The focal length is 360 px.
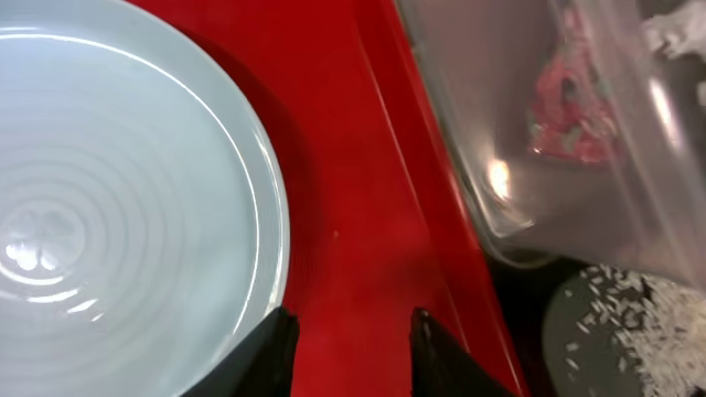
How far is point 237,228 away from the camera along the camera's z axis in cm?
14.7

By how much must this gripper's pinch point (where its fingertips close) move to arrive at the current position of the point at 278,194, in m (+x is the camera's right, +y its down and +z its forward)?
(-0.029, -0.035, 0.046)

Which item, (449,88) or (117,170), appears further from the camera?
(449,88)

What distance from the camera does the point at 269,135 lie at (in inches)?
6.08

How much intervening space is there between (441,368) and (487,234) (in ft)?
0.356

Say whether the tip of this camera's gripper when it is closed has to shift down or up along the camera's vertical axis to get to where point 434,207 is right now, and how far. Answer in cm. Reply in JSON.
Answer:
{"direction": "up", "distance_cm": 3.0}

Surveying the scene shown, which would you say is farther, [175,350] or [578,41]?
[578,41]

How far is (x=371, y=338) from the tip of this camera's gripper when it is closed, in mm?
68

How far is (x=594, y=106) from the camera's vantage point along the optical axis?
0.571 feet

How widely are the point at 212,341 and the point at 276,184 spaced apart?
0.069m

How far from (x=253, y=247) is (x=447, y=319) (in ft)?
0.305

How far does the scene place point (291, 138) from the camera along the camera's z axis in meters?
0.156

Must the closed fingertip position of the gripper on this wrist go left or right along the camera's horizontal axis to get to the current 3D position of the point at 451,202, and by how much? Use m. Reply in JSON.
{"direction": "right", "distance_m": 0.044}

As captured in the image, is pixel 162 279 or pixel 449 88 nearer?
pixel 162 279

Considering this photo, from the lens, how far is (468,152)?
165 mm

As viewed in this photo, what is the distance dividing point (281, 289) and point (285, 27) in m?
0.113

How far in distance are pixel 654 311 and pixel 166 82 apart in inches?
10.22

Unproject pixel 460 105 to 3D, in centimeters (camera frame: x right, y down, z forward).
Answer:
(5.0, -4.4, 16.6)

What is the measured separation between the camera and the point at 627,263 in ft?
0.602

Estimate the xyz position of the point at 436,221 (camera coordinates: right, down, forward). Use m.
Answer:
(0.037, 0.010, 0.162)

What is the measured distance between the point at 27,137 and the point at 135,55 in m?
0.050

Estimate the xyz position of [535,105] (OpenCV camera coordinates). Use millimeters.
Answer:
(88, -46, 173)

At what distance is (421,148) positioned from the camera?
0.159 m

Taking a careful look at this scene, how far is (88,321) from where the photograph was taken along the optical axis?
0.450 feet

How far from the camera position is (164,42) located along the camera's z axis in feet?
0.461
